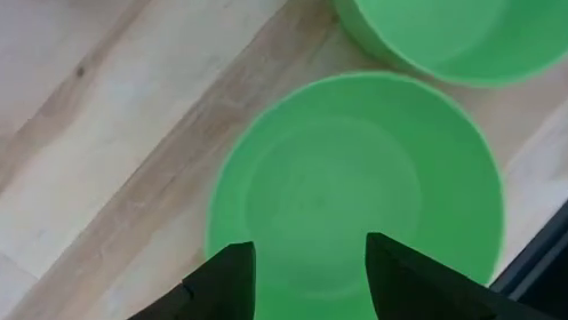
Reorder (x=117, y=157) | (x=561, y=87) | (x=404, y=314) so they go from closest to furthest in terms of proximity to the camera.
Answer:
1. (x=404, y=314)
2. (x=117, y=157)
3. (x=561, y=87)

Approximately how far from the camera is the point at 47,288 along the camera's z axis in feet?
0.535

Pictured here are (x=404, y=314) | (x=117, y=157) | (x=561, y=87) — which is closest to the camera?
(x=404, y=314)

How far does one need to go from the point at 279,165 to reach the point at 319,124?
27mm

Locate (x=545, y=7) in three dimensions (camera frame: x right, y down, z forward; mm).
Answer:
(125, -73, 183)

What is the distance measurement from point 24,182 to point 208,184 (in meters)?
0.080

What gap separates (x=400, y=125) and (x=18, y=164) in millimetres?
172

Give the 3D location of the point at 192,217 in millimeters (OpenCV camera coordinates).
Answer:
(-44, 28, 174)

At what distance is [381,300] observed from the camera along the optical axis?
0.092 m

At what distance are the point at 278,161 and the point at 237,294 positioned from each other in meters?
0.104

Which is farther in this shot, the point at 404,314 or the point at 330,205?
the point at 330,205

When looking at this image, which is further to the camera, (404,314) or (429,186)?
(429,186)

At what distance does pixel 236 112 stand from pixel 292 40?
0.043 meters

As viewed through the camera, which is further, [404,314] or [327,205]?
[327,205]

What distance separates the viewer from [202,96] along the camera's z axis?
0.559ft

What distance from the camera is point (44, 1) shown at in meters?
0.155

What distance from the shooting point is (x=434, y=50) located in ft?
0.646

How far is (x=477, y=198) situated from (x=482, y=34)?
0.309 feet

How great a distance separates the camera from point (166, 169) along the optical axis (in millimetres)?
170

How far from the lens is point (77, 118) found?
0.526ft

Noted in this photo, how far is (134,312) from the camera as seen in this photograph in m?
0.172

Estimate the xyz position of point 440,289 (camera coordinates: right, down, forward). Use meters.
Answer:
(0.029, 0.024, 0.069)

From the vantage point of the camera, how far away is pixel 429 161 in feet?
0.585
